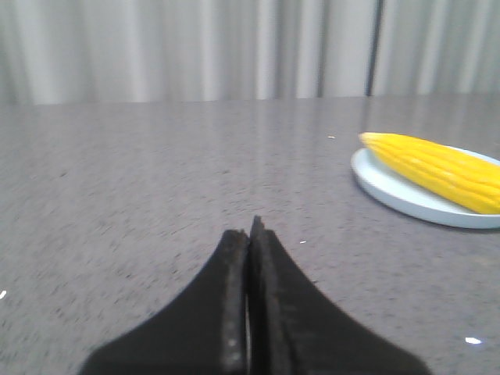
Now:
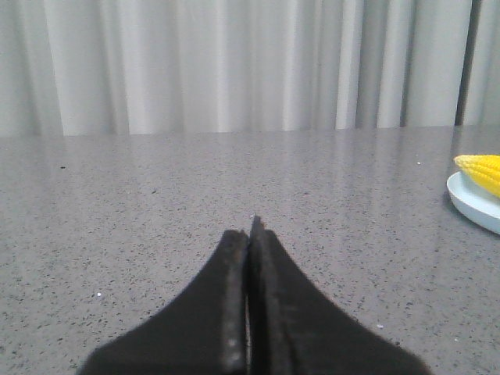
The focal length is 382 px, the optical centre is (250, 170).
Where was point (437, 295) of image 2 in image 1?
[338, 274]
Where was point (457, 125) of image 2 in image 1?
[368, 96]
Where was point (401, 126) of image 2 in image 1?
[319, 96]
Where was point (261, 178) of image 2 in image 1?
[179, 157]
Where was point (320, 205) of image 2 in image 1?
[237, 185]
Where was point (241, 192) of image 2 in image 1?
[158, 174]
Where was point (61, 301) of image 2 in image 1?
out of view
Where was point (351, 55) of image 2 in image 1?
[270, 24]
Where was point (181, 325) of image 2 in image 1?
on the gripper
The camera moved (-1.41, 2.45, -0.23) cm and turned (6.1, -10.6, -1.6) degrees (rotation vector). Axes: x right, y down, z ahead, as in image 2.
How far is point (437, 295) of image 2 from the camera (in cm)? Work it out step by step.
Match in image 1: (338, 274)
Lens distortion: small
Corrected for the turn = (338, 274) rotated by (-6.1, 10.6, 1.6) degrees = (418, 331)
Shift in y = 331 - 295 = 36 px
Pixels from centre = 331 - 170 = 161 px
Depth = (focal length * move down - pixels from centre * move ahead) / shift = (382 * 2.45 - 161 * (-0.23)) / 36 = (935.9 - (-37.03)) / 36 = 972.93 / 36 = 27.0 cm
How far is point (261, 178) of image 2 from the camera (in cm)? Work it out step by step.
Match in image 1: (179, 157)
Lens distortion: small
Corrected for the turn = (179, 157) rotated by (-6.1, 10.6, 1.6) degrees = (250, 197)
Shift in y = 197 - 178 = 19 px
Pixels from centre = 197 - 170 = 27 px
Depth = (focal length * move down - pixels from centre * move ahead) / shift = (382 * 2.45 - 27 * (-0.23)) / 19 = (935.9 - (-6.21)) / 19 = 942.11 / 19 = 49.6 cm
